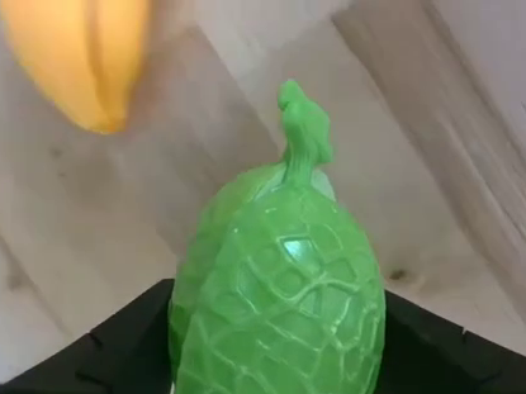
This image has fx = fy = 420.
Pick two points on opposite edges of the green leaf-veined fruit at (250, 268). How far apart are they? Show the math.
Actual size ≈ 3.8 cm
Edge pixels: (180, 268), (377, 268)
Size in pixels = 377 - 180 = 197 px
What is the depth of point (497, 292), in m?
0.120
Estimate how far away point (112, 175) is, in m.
0.124
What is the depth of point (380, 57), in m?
0.112
